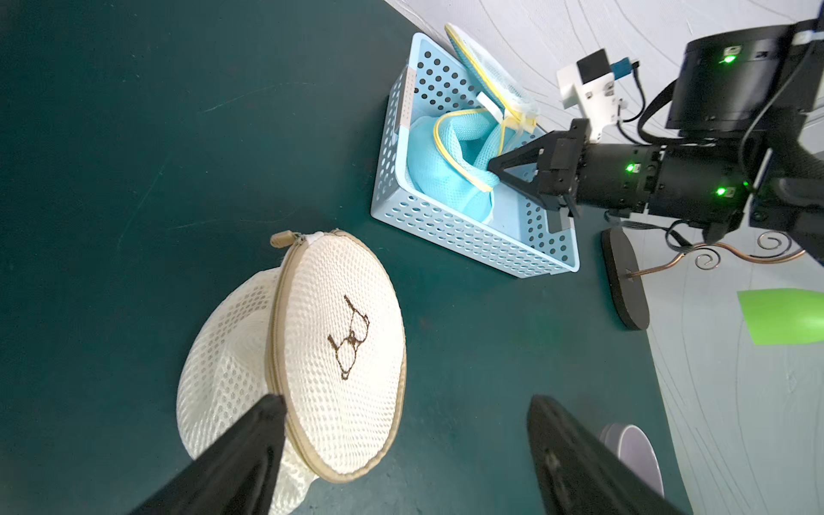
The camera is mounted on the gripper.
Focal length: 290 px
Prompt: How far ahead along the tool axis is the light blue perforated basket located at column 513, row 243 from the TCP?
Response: Close to 23.4 cm.

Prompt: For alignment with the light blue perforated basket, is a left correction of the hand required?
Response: No

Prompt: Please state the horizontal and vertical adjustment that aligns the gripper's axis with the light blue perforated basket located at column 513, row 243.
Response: The gripper should go 12.2 cm right and 5.6 cm down.

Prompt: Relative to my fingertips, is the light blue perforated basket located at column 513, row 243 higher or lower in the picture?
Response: The light blue perforated basket located at column 513, row 243 is higher in the picture.

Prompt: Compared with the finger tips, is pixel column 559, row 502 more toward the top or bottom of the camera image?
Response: Pixel column 559, row 502 is closer to the bottom edge than the finger tips.

